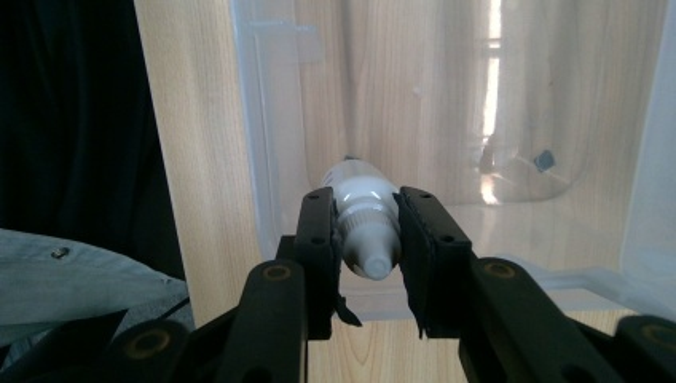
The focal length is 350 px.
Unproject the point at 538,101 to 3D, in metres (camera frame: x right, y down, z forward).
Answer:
(0.119, -0.054, 0.204)

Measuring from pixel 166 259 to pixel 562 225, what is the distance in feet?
1.057

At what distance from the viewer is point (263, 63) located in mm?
199

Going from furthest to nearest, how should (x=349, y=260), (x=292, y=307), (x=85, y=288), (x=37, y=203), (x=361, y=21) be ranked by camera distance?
1. (x=85, y=288)
2. (x=37, y=203)
3. (x=361, y=21)
4. (x=349, y=260)
5. (x=292, y=307)

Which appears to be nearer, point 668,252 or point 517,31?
point 517,31

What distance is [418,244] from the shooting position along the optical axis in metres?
0.083

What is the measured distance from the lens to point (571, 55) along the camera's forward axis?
0.197 metres

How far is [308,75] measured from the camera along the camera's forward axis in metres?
0.201

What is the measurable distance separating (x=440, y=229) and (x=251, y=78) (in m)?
0.161

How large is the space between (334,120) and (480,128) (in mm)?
89

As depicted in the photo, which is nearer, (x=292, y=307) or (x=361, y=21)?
(x=292, y=307)

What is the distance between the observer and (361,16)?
192mm

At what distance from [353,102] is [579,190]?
6.11 inches

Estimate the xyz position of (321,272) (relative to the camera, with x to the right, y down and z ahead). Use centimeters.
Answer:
(-0.4, 1.8, 7.7)

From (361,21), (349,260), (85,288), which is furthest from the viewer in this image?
(85,288)

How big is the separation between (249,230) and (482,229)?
0.153 meters

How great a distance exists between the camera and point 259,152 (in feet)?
0.701

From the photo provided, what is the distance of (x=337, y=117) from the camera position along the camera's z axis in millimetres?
207

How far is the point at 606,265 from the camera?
23.4cm

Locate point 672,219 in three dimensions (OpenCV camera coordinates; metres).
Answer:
(0.219, 0.018, 0.225)

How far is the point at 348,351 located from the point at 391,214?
18.7 cm

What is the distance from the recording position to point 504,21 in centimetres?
19.2

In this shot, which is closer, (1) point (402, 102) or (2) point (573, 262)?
(1) point (402, 102)
